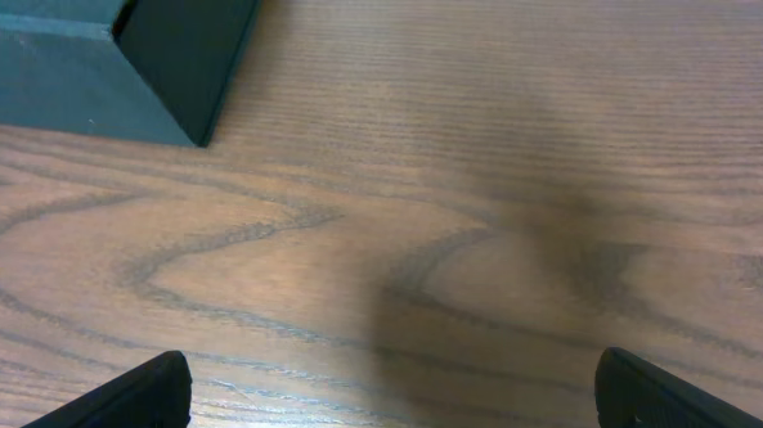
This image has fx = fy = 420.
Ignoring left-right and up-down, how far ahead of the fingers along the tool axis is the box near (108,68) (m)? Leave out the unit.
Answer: 0.118
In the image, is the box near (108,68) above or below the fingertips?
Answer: above
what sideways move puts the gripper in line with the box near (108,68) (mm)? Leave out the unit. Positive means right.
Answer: -120
